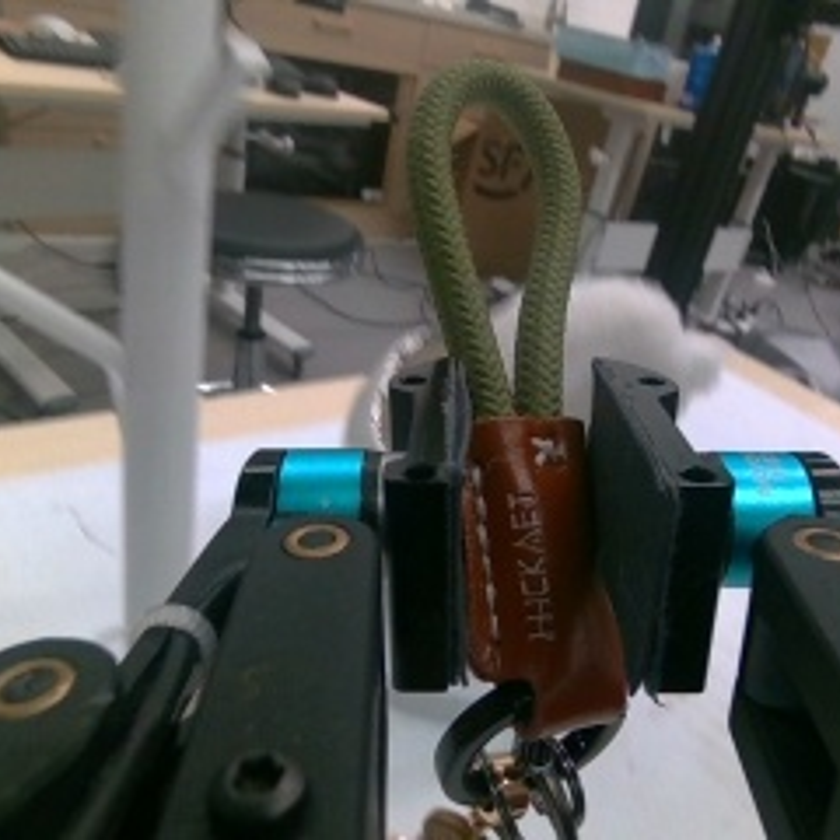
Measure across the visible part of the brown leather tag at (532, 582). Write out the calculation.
True span ≈ 3.9 cm
Edge pixels: (503, 417), (559, 730)
Apparent span = √((559 − 503)² + (730 − 417)²) = 318 px
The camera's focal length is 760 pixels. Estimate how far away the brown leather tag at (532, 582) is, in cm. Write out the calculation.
Distance = focal length × true span ÷ apparent span = 760 × 3.9 ÷ 318 = 9.3 cm
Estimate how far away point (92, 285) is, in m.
2.038
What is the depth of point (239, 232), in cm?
109.7
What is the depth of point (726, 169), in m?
1.348
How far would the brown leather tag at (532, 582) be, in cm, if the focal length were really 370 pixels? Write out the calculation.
Distance = focal length × true span ÷ apparent span = 370 × 3.9 ÷ 318 = 4.5 cm
